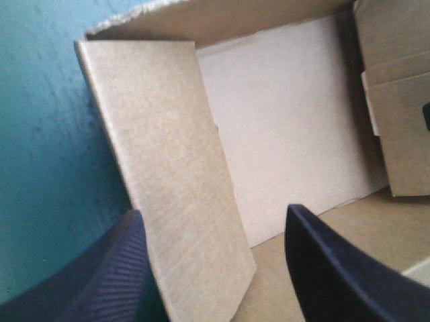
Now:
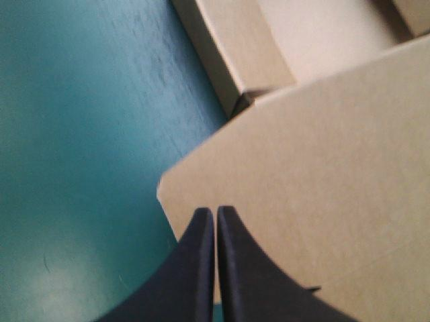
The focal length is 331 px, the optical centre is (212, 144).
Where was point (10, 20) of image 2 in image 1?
out of view
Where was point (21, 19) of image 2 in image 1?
out of view
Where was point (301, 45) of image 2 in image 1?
[259, 187]
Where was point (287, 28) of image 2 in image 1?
[246, 164]
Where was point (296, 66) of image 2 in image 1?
[251, 215]
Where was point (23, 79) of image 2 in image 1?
out of view
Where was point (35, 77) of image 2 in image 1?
out of view
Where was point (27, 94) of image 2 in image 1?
out of view
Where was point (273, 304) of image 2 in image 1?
on the gripper
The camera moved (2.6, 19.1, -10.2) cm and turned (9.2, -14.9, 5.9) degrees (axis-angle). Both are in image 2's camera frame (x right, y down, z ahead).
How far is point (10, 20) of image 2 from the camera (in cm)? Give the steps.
Match in image 1: out of view, so can't triangulate
Depth by eye: about 36.9 cm
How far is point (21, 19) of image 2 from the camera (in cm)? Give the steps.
Match in image 1: out of view, so can't triangulate
Depth by eye: about 37.0 cm
